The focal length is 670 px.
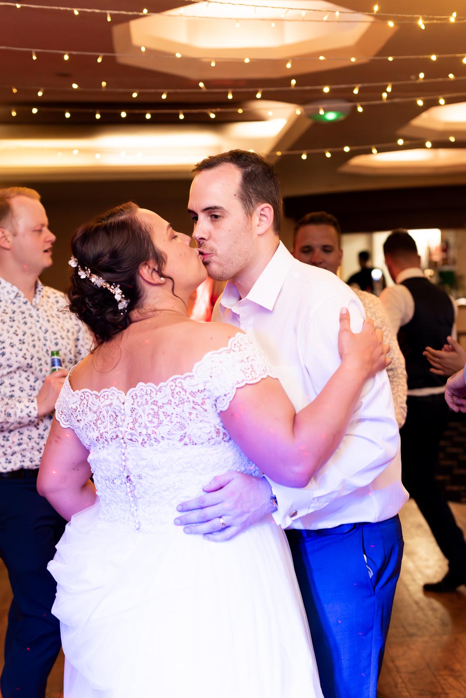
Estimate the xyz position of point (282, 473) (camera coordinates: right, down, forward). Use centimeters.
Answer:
(9, 23, 122)

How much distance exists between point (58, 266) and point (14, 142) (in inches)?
43.5

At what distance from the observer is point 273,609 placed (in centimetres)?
131

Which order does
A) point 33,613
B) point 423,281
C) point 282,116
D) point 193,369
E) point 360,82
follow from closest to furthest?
point 193,369, point 33,613, point 423,281, point 360,82, point 282,116

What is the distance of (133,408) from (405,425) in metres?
2.38

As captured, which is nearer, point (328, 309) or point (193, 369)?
point (193, 369)

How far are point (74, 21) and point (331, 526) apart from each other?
3217 mm

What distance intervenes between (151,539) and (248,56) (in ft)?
13.0

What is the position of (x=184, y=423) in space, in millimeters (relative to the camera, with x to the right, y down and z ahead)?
(-91, 140, 1262)

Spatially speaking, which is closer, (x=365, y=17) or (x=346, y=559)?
(x=346, y=559)

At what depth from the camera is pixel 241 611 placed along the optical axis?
1.27m

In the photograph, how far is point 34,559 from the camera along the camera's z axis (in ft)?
7.45

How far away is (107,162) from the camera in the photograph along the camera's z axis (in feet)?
19.7

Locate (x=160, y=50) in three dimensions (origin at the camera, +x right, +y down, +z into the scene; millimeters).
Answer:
(-455, -1883, 4234)

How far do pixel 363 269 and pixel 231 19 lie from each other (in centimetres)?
341

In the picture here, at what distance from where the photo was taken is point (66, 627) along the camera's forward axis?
4.61ft

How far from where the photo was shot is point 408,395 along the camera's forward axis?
3.41m

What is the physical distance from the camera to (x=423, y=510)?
3.43m

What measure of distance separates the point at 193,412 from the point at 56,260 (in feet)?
16.7

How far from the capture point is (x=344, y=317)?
1.41m

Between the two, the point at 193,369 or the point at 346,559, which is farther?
the point at 346,559

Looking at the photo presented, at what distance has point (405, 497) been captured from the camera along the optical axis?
1.62m

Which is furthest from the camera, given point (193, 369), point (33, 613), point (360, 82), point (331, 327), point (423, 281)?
point (360, 82)
